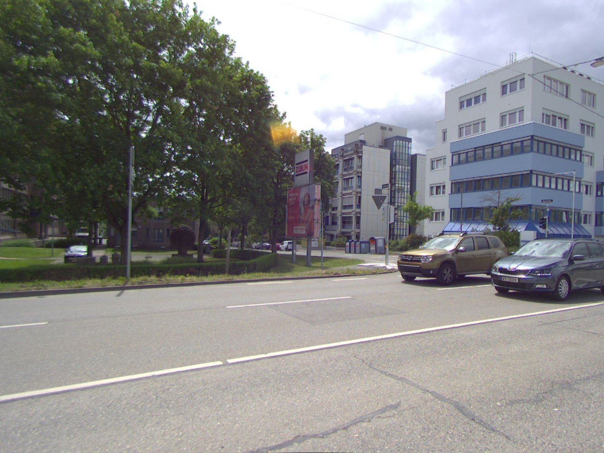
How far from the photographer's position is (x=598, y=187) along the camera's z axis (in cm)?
4684

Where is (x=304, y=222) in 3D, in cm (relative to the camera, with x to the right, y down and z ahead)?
(20, -23, 2216)

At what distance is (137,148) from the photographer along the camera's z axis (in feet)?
54.6

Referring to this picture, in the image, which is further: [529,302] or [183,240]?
[183,240]

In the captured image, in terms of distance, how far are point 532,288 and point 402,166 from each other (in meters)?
63.9

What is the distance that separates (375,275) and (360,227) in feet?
179

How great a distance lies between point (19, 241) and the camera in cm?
4253

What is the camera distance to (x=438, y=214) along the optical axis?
52819 mm

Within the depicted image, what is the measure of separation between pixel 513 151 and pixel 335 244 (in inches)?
1244

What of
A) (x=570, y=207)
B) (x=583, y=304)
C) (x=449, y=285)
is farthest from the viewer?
(x=570, y=207)

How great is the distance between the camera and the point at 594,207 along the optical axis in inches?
1848

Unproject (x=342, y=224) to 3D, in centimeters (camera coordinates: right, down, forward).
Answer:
(787, -36, 7212)

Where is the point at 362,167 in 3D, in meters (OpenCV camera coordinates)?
(11.12, -10.36, 67.16)

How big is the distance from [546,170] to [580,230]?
8.36 meters

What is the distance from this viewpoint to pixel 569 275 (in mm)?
8948

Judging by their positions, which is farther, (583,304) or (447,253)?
(447,253)

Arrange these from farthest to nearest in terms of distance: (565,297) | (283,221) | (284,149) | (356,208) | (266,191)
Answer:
(356,208), (284,149), (283,221), (266,191), (565,297)

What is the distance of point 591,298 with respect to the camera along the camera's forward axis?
8.61 meters

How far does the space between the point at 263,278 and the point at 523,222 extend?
124 ft

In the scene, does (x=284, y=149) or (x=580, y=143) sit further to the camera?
(x=580, y=143)

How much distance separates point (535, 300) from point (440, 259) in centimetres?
356

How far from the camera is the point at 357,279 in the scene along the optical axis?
11923mm

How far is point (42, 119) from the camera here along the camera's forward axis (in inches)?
572
